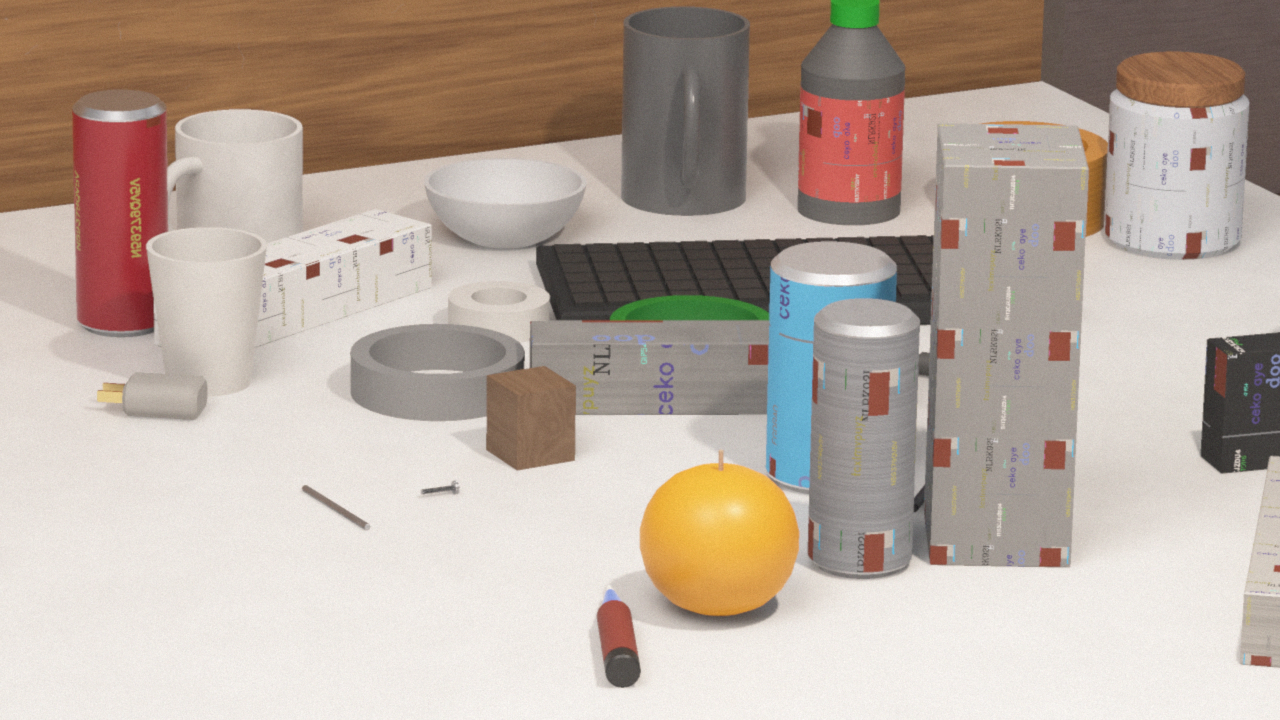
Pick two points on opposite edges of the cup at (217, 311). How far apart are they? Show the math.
Actual span ≈ 5.7 cm
Edge pixels: (155, 304), (257, 316)
Span in the image = √((257 - 155)² + (316 - 304)²) = 103 px
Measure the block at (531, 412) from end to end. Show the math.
Actual span ≈ 5.5 cm
Edge pixels: (531, 368), (531, 468)
Span in the image = 468 - 368 = 100 px
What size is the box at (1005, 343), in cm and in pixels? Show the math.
Actual span ≈ 22.3 cm
Edge pixels: (998, 565), (1013, 125)
Span in the image = √((1013 - 998)² + (565 - 125)²) = 440 px
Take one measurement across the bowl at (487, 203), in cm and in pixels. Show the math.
Actual span ≈ 9.0 cm
Edge pixels: (430, 203), (580, 203)
Span in the image = 580 - 430 = 150 px
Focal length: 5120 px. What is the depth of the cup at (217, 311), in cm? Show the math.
Distance = focal length × actual span / span in the image = 5120 × 5.7 / 103 = 283.3 cm
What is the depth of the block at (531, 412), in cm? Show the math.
Distance = focal length × actual span / span in the image = 5120 × 5.5 / 100 = 281.6 cm
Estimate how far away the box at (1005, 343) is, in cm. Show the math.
Distance = focal length × actual span / span in the image = 5120 × 22.3 / 440 = 259.5 cm
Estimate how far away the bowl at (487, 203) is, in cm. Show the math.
Distance = focal length × actual span / span in the image = 5120 × 9.0 / 150 = 307.2 cm
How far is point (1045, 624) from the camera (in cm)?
252.6
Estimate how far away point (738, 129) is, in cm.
316.0
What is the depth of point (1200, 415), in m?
2.823
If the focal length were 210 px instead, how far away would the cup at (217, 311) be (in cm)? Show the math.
Distance = focal length × actual span / span in the image = 210 × 5.7 / 103 = 11.6 cm
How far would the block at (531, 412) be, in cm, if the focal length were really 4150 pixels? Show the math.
Distance = focal length × actual span / span in the image = 4150 × 5.5 / 100 = 228.2 cm
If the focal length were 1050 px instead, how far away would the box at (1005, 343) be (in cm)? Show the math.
Distance = focal length × actual span / span in the image = 1050 × 22.3 / 440 = 53.2 cm
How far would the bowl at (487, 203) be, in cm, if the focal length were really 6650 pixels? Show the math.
Distance = focal length × actual span / span in the image = 6650 × 9.0 / 150 = 399.0 cm
